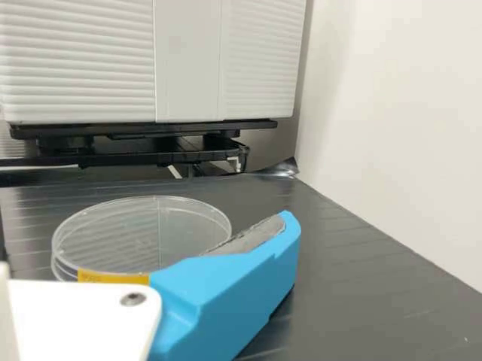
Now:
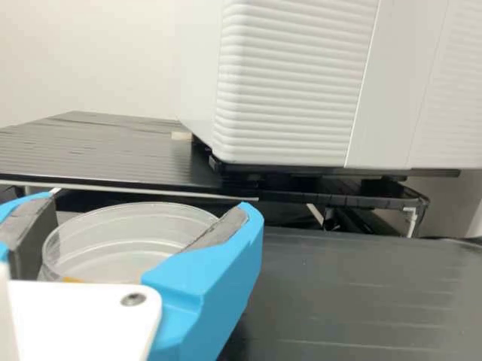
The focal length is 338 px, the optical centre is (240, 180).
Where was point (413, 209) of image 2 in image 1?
[236, 158]
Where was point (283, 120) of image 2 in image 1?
[72, 75]
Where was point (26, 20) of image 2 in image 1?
out of view
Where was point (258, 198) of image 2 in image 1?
[78, 165]
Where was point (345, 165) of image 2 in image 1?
[156, 119]
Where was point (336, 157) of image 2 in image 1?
[144, 112]
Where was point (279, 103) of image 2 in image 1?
[63, 56]
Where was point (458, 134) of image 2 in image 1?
[261, 86]
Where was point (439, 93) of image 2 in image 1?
[234, 46]
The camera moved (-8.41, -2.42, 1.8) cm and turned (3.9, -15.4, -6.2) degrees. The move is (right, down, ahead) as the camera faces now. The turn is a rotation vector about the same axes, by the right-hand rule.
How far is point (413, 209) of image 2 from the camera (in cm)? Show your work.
Same point in image 1: (236, 158)
Lens distortion: small
Without the rotation = (236, 158) rotated by (-3.9, 15.4, 6.2) degrees = (330, 186)
Shift in x = 330 - 413 = -83 px
Pixels from centre = 330 - 240 = 90 px
Depth = (focal length * move right - pixels from centre * move ahead) / shift = (338 * (-8.41) - 90 * 1.8) / (-83) = (-2842.58 - 162) / (-83) = -3004.58 / (-83) = 36.2 cm
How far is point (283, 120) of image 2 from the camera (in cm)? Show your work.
Same point in image 1: (72, 75)
Lens distortion: small
Without the rotation = (72, 75) rotated by (-3.9, 15.4, 6.2) degrees = (186, 96)
Shift in x = 186 - 283 = -97 px
Pixels from centre = 186 - 240 = -54 px
Depth = (focal length * move right - pixels from centre * move ahead) / shift = (338 * (-8.41) - (-54) * 1.8) / (-97) = (-2842.58 - (-97.2)) / (-97) = -2745.38 / (-97) = 28.3 cm
